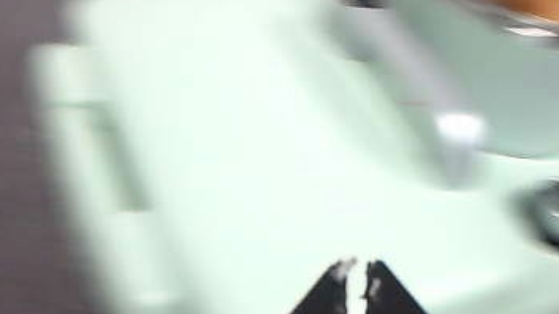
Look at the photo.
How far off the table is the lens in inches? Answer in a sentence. The camera is at 12.7 in.
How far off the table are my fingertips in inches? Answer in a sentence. The tips are 8.9 in up.
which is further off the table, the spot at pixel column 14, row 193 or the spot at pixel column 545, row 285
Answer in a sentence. It's the spot at pixel column 545, row 285.
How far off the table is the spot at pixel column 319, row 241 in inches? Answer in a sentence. It's 3.4 in up.
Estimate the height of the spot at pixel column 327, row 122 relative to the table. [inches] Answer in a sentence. Its height is 3.4 in.
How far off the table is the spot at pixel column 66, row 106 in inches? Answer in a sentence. Its height is 2.9 in.
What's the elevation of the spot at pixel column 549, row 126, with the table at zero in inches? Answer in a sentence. It's 3.2 in up.
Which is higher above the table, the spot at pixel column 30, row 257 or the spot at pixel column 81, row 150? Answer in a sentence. The spot at pixel column 81, row 150 is higher.
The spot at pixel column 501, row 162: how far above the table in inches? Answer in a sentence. It's 2.2 in up.
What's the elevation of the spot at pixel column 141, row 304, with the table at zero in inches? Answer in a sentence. It's 3.0 in up.
